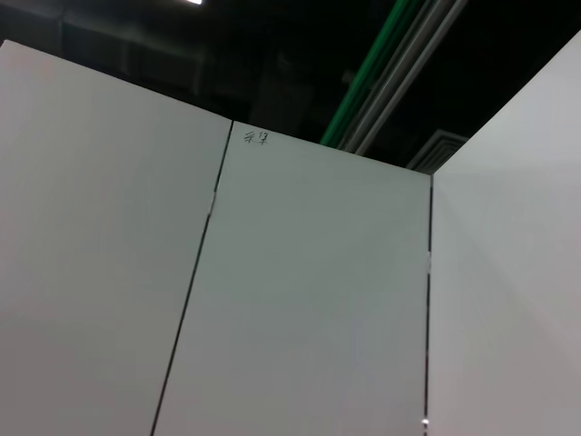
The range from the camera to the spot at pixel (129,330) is 0.75 m.
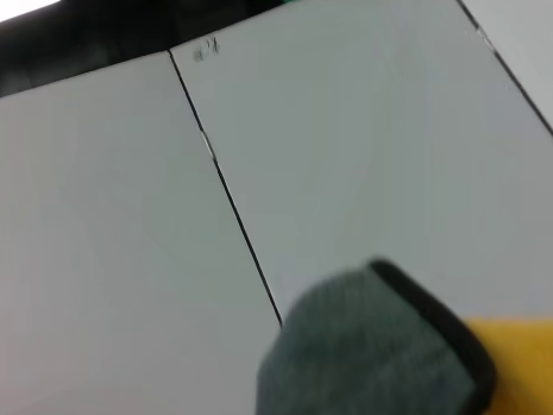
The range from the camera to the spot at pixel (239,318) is 0.77 m.
